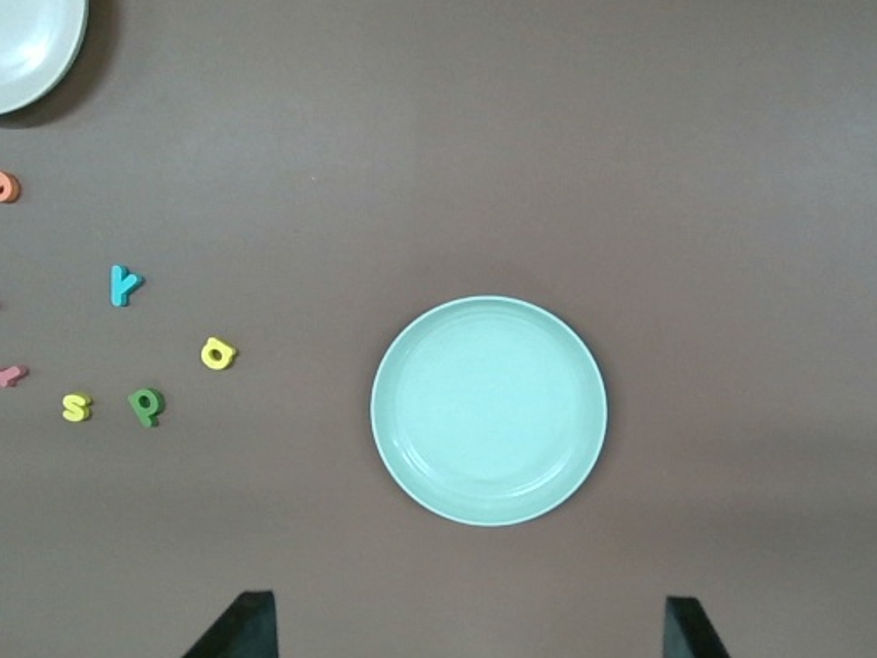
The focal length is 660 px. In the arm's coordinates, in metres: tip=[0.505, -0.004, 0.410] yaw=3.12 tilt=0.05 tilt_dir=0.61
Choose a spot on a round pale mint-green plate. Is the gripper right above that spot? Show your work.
Round pale mint-green plate: pixel (487, 394)
Spot straight below the gripper: (520, 372)
Error right in the picture ≈ -0.030 m
Error up in the picture ≈ -0.020 m
Picture right, in the arm's axes = (cos(yaw), sin(yaw)) = (cos(3.12), sin(3.12)) = (-1.000, 0.022)
Picture up, in the arm's axes = (-sin(yaw), cos(yaw)) = (-0.022, -1.000)
Move = error right × picture right + error up × picture up = -0.030 × (-1.000, 0.022) + (-0.020) × (-0.022, -1.000) = (0.030, 0.019) m
Goal = tip + move = (0.505, -0.004) + (0.030, 0.019) = (0.535, 0.015) m
Distance to move = √(0.030² + 0.019²) = 0.036 m
Lined up (within 0.02 m)? 0.036 ≥ 0.02, so no
